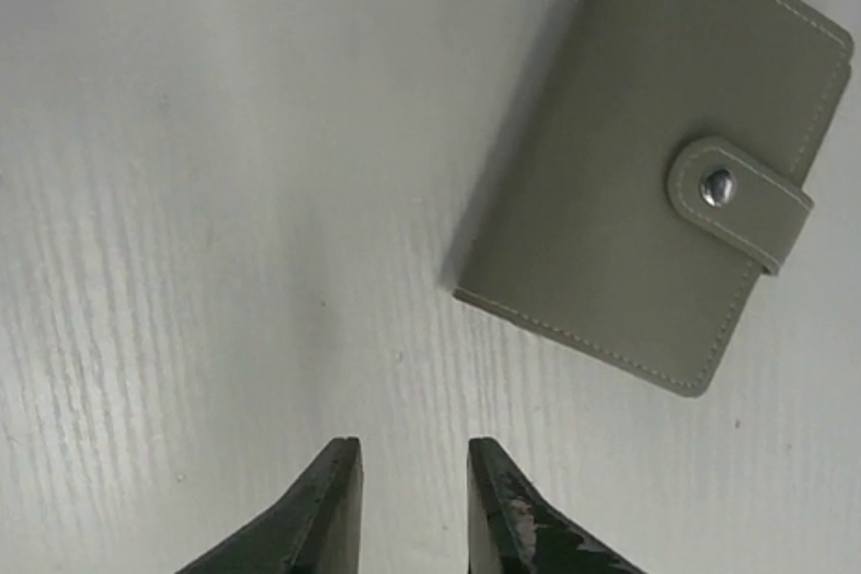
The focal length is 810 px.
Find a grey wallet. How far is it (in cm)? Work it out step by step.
Location: (649, 212)
Opposite edges: (539, 98), (806, 217)
Span in pixels = sqrt((806 - 539)**2 + (217 - 98)**2) = 292 px
Physical span ~ 7.7 cm
Distance = focal length * physical span / span in pixels = 810 * 7.7 / 292 = 21.4 cm
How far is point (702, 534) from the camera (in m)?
0.25
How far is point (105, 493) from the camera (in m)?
0.21
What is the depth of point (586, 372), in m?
0.23
